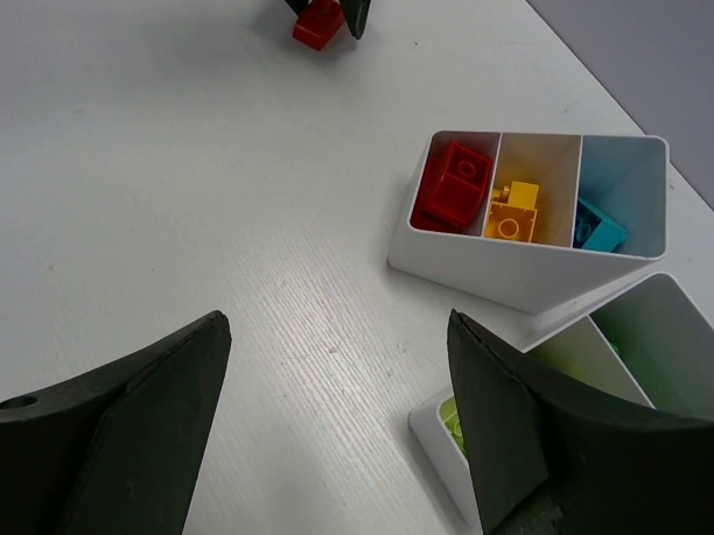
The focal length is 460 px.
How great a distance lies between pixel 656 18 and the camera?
1.419ft

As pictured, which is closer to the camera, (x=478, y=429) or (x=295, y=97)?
(x=478, y=429)

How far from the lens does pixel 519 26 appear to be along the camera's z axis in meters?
0.520

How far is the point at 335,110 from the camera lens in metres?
0.435

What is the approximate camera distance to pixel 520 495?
0.277ft

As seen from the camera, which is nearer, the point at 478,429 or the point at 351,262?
the point at 478,429

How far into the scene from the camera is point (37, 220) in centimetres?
35.0

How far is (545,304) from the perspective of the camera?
36.1cm

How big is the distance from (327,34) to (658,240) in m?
0.351

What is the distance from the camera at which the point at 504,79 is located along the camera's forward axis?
1.593 feet

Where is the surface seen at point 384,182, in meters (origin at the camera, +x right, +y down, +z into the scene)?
(0.025, -0.077, 0.414)

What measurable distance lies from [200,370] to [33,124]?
37.6 cm

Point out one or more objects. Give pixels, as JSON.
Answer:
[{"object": "lime lego", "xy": [453, 420]}]

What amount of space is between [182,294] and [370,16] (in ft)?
1.163

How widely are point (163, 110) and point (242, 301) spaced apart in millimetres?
193

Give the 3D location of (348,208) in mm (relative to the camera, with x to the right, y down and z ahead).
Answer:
(-8, -52, 398)

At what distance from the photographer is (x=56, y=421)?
0.065 m

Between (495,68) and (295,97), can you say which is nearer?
(295,97)
